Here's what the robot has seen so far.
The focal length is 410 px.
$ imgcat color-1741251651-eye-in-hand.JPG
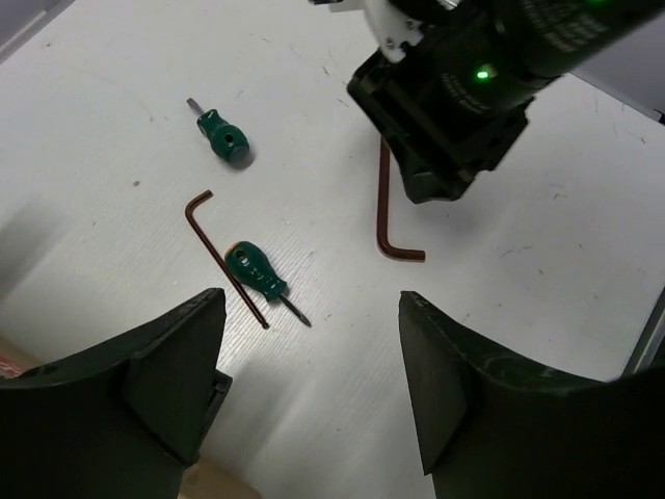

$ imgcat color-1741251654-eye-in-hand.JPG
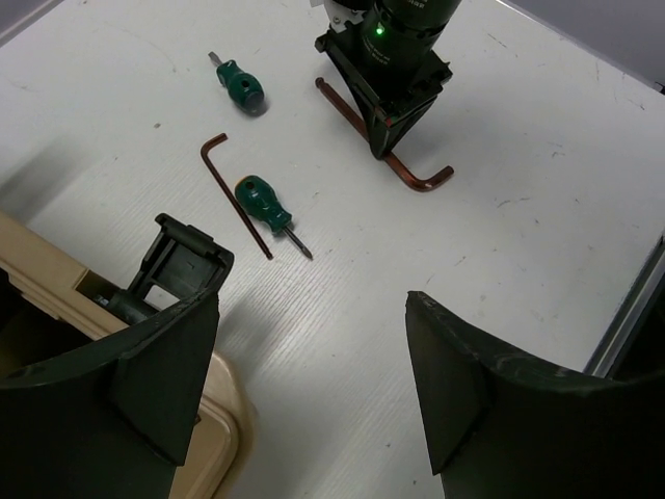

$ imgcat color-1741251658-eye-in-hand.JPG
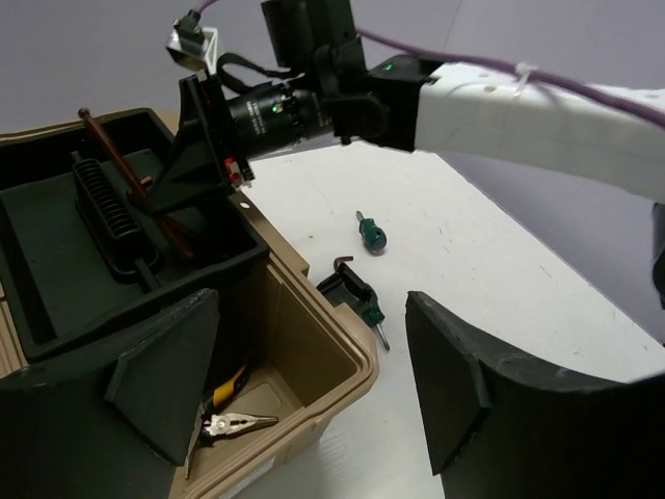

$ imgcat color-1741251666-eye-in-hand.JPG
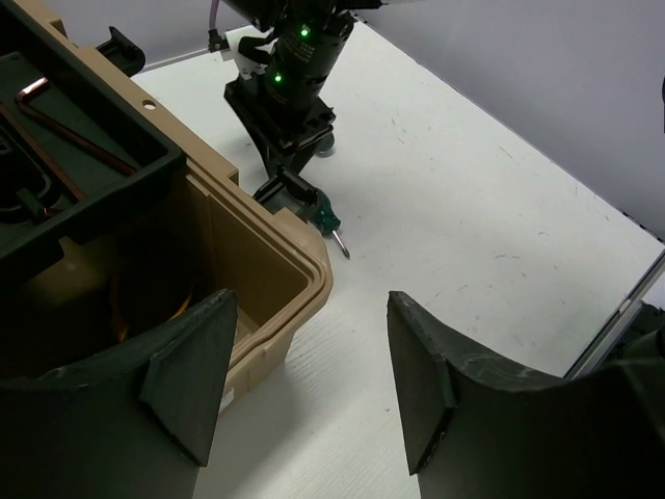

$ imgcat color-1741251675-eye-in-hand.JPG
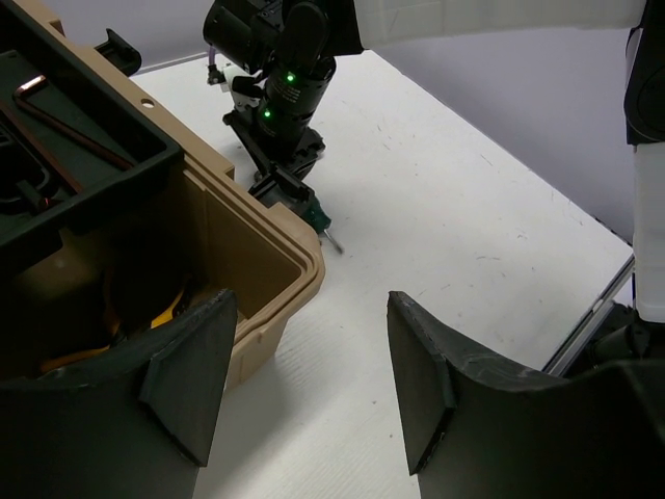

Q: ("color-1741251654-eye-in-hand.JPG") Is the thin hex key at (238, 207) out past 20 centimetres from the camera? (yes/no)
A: Yes.
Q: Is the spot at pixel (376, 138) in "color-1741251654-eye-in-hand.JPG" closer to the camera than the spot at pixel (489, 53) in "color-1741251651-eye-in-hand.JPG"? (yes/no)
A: No.
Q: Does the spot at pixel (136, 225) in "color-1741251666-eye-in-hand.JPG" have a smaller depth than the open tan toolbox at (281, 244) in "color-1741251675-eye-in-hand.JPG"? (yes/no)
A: No.
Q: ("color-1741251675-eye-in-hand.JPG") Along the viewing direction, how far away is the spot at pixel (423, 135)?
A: 68.4 centimetres.
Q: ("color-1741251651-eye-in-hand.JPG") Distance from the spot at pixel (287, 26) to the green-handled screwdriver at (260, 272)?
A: 29.8 centimetres.
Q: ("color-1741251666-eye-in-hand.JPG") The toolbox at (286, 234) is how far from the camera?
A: 28.5 centimetres.
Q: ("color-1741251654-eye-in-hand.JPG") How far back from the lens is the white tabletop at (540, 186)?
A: 41.8 centimetres.
